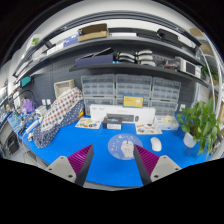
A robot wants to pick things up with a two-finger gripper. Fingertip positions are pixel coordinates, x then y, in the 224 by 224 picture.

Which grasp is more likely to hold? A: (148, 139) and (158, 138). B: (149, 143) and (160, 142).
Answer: B

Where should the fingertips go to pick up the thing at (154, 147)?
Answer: [[149, 143], [161, 145]]

